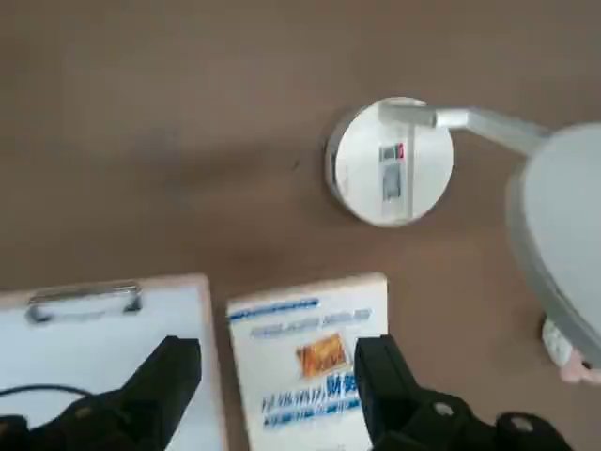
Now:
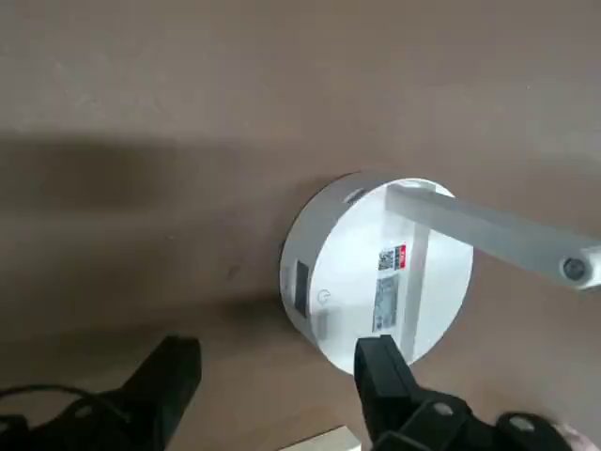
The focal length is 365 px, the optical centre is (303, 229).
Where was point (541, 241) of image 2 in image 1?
[427, 109]
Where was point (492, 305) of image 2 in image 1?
[499, 200]
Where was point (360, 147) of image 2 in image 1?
[371, 84]
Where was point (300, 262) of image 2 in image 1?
[331, 153]
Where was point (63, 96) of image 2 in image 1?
[209, 73]
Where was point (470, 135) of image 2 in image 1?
[459, 67]
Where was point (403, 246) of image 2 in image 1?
[401, 144]
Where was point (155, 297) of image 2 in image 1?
[255, 176]
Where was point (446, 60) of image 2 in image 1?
[432, 16]
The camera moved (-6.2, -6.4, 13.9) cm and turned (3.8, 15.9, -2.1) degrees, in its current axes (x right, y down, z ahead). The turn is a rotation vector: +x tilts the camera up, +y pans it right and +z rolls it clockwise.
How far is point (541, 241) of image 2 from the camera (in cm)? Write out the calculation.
Match in image 1: (427, 109)
Lens distortion: small
Corrected for the turn = (427, 109) rotated by (-3.8, -15.9, 2.1) degrees = (324, 143)
Parallax in x = 324 - 541 = -217 px
Pixels from centre = 324 - 303 = 21 px
Depth = (focal length · move right - pixels from centre · move ahead) / parallax = (365 · (-6.2) - 21 · 13.9) / (-217) = (-2263 - 291.9) / (-217) = -2554.9 / (-217) = 11.8 cm
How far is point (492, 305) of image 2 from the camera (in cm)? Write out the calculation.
Match in image 1: (499, 200)
Lens distortion: small
Corrected for the turn = (499, 200) rotated by (-3.8, -15.9, 2.1) degrees = (383, 231)
Parallax in x = 383 - 492 = -109 px
Pixels from centre = 383 - 303 = 80 px
Depth = (focal length · move right - pixels from centre · move ahead) / parallax = (365 · (-6.2) - 80 · 13.9) / (-109) = (-2263 - 1112) / (-109) = -3375 / (-109) = 31.0 cm
